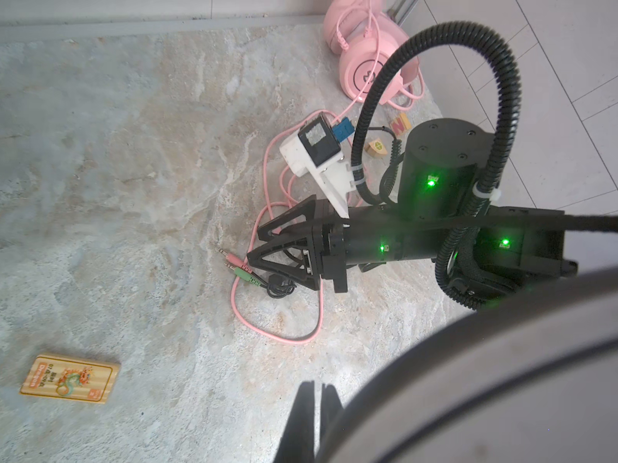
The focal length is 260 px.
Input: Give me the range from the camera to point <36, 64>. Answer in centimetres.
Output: 29.0
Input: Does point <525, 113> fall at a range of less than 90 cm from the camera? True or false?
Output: True.
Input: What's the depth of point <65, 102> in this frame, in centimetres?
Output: 29.1
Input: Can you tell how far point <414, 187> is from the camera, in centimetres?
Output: 19.7
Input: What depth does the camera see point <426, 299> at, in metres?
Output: 0.431
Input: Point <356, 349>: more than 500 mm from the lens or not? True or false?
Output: False.
